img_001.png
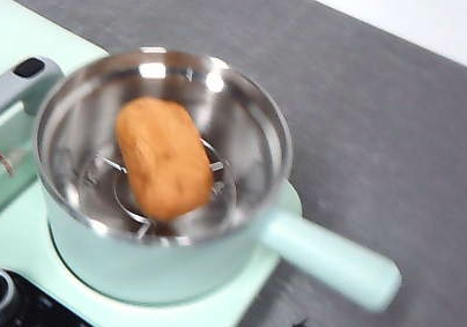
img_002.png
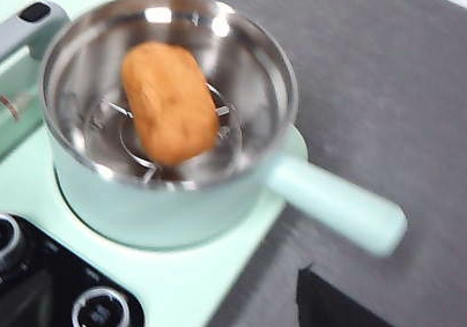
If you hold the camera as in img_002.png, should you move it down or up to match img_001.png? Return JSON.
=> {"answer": "up"}
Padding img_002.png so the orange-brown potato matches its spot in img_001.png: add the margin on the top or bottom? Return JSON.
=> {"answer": "top"}
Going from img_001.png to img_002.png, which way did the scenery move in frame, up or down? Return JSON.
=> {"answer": "up"}
